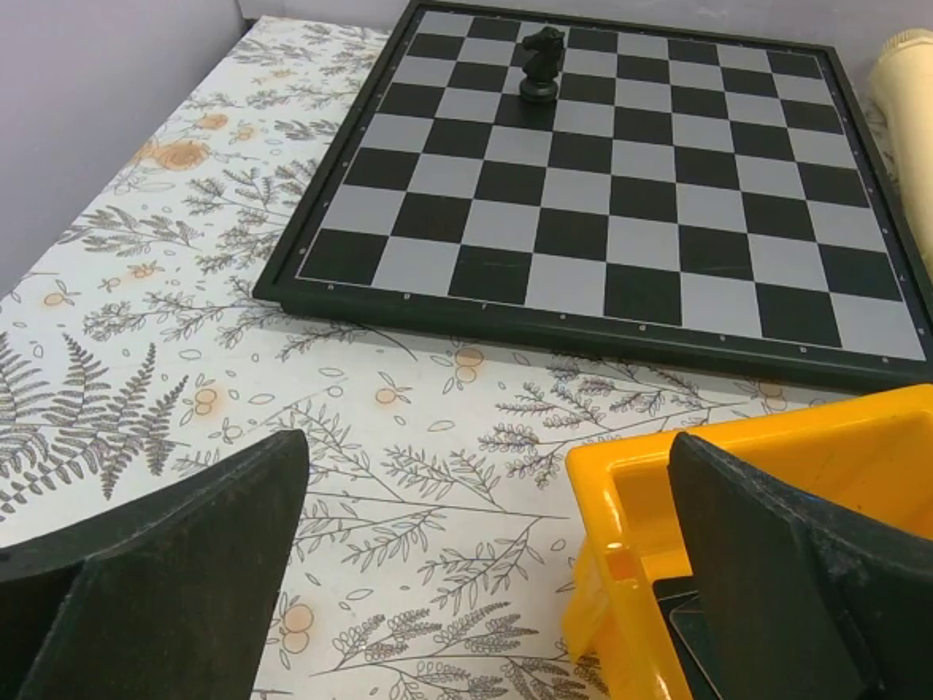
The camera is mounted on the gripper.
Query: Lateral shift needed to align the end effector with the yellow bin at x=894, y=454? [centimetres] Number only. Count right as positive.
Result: +12.5
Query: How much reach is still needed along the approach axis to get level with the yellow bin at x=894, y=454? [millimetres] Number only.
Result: 21
